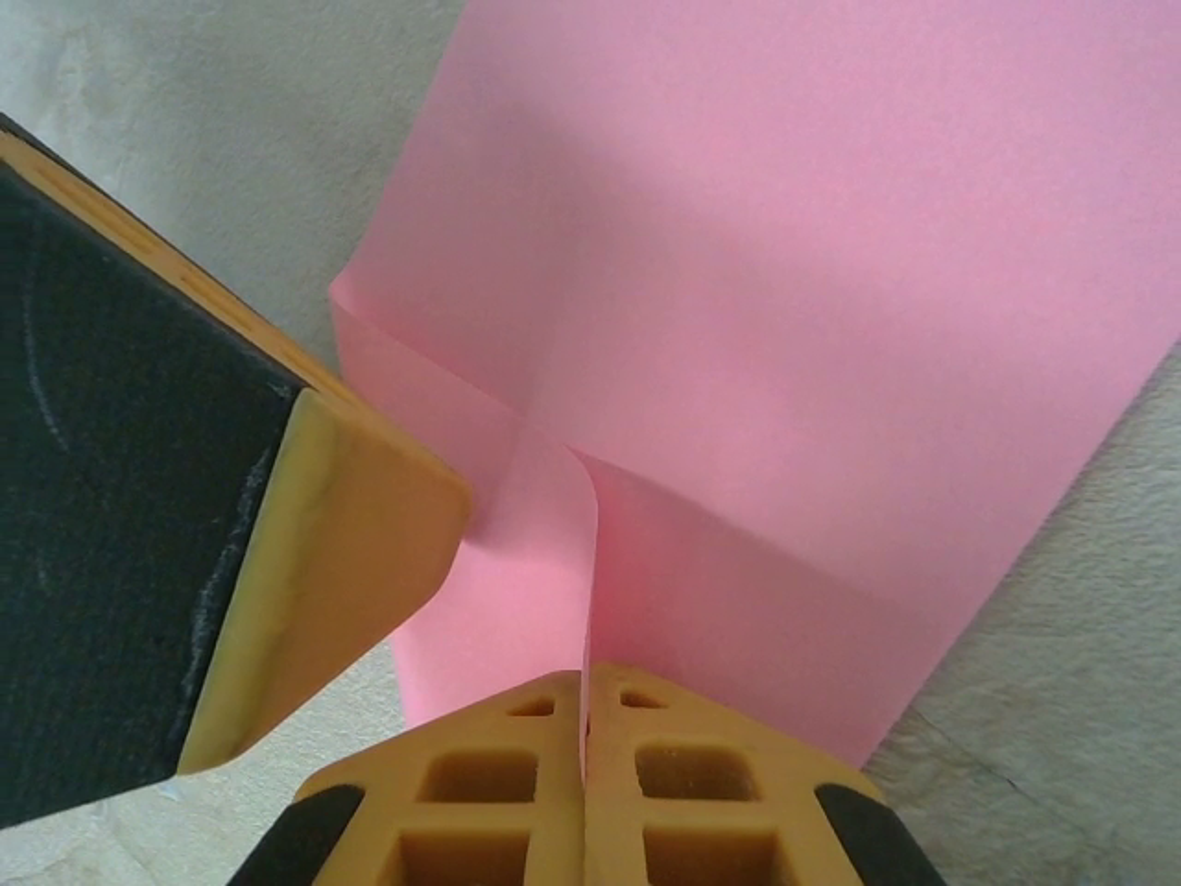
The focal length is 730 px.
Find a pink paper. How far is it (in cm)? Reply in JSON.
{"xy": [825, 268], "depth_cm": 8.3}
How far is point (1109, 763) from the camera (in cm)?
7.1
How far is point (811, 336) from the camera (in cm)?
8.4
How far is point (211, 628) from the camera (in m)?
0.06
